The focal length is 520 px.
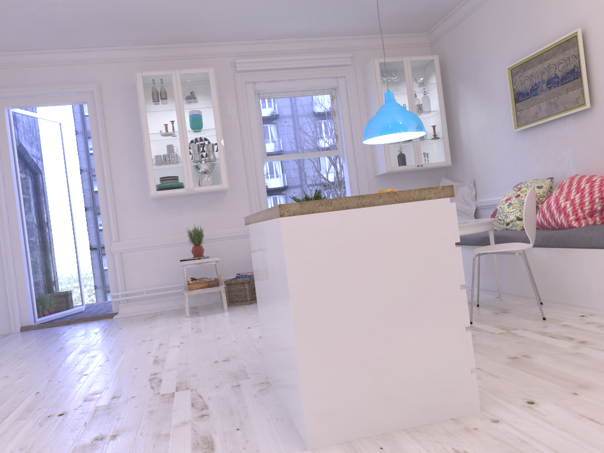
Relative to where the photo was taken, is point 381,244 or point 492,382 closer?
point 381,244

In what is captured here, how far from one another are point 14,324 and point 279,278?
4655mm

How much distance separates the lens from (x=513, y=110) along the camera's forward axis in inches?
197

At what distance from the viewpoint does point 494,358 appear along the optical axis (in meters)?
2.56

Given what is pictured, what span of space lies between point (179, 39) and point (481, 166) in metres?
3.60

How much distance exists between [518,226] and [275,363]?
2.95 meters

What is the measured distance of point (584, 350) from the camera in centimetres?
251

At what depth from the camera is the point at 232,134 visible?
6.01m

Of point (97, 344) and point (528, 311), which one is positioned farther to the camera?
point (97, 344)

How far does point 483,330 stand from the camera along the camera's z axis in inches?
124

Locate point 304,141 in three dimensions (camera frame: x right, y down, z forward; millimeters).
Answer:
(32, -1033, 6338)

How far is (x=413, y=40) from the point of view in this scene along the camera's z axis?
649 centimetres

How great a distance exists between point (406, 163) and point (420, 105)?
2.31 ft

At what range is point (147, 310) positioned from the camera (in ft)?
18.8

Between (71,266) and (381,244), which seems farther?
(71,266)

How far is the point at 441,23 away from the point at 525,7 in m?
1.48

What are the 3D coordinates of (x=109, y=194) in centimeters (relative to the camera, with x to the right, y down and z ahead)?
(-210, -34, 570)

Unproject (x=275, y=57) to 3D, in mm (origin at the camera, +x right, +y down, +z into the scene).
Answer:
(-308, -1941, 6007)

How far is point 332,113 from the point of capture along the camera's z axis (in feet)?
21.1

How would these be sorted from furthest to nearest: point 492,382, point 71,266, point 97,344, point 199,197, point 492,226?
point 71,266
point 199,197
point 97,344
point 492,226
point 492,382

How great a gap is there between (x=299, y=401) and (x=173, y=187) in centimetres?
400

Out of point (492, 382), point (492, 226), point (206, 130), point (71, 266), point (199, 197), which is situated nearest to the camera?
point (492, 382)

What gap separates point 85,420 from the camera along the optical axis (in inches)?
93.7
